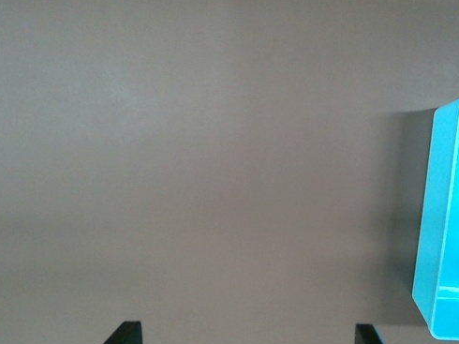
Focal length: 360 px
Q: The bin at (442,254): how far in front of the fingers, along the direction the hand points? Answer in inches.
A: 10.7 inches
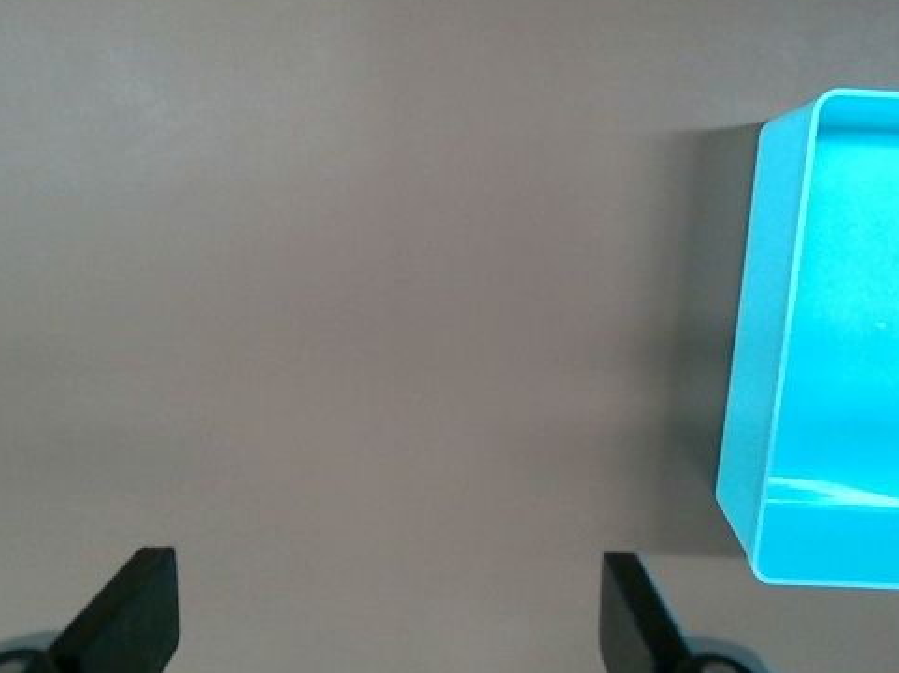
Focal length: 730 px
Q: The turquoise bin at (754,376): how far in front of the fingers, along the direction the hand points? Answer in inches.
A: 12.8 inches
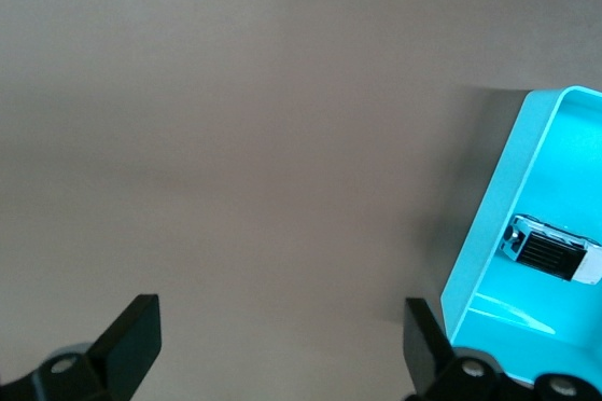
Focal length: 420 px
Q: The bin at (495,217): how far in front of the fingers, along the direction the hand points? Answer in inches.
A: 10.6 inches
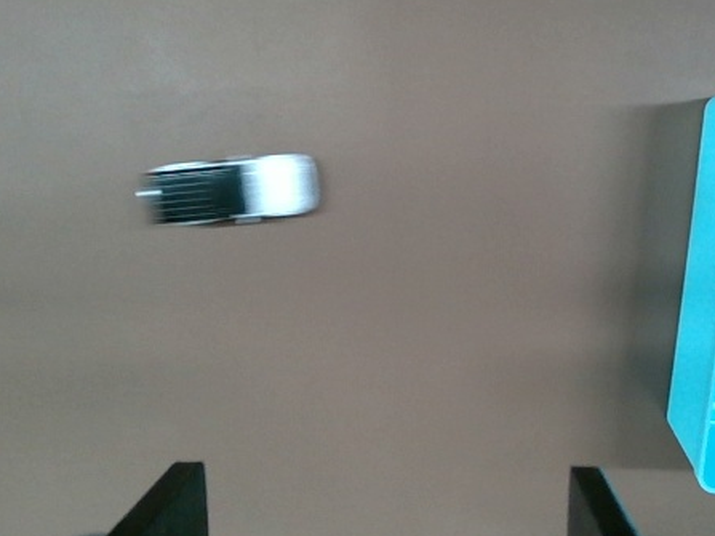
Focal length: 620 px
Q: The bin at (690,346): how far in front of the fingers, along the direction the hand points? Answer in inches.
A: 13.3 inches
